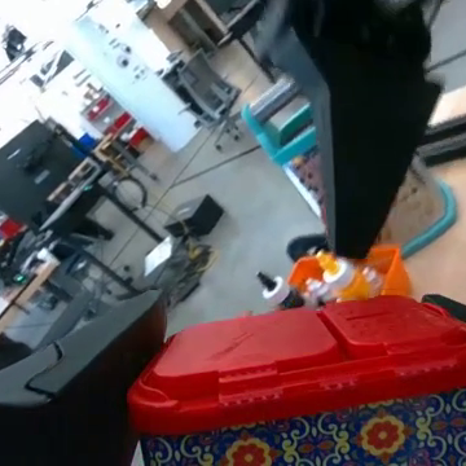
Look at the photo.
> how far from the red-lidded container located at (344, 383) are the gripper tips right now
Approximately 4.3 centimetres
